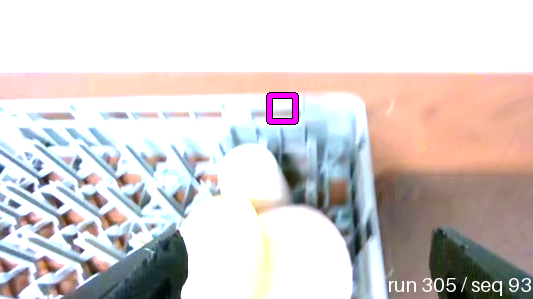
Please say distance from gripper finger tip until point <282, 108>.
Around 29.6 centimetres
